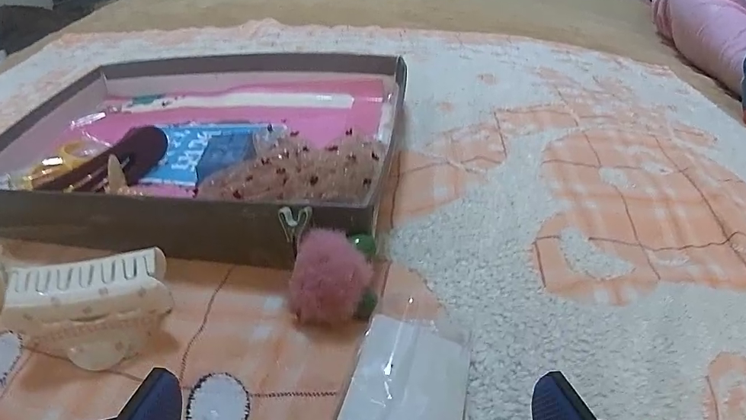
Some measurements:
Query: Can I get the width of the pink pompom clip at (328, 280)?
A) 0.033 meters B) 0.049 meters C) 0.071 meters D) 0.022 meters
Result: A
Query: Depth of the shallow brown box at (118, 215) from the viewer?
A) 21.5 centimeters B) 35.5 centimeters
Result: A
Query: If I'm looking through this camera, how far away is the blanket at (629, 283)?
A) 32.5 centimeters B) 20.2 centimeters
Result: B
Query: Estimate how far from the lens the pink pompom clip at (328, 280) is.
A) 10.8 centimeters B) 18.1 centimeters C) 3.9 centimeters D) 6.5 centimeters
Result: B
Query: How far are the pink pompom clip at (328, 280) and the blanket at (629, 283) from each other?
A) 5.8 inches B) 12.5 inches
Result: A
